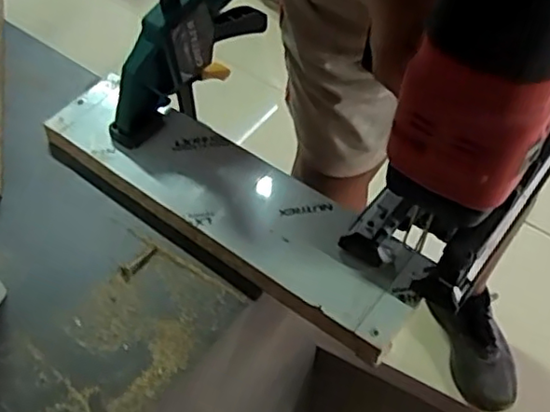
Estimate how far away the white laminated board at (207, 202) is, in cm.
44.0
